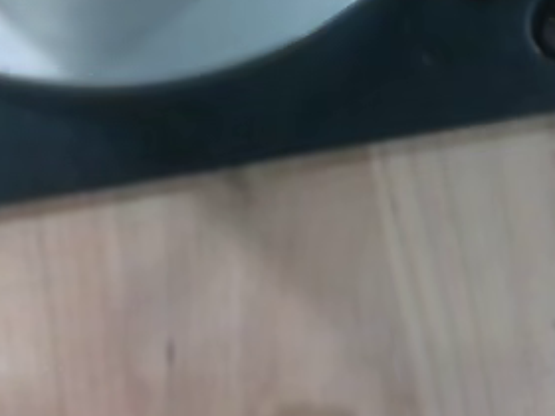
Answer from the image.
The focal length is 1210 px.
1. i need the depth for the black base plate at (123,151)
Report lengths in m. Format: JSON
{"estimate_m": 0.16}
2. Where along the depth axis is the spot at pixel (274,189), counting from the camera, in m? Format: JSON
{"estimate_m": 0.18}
3. need distance the spot at pixel (480,90) to the black base plate at (123,151)
Report lengths in m. Format: JSON
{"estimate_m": 0.06}
4. Between the spot at pixel (395,62) and the spot at pixel (492,413), what's the distance, in m? Format: JSON
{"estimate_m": 0.06}
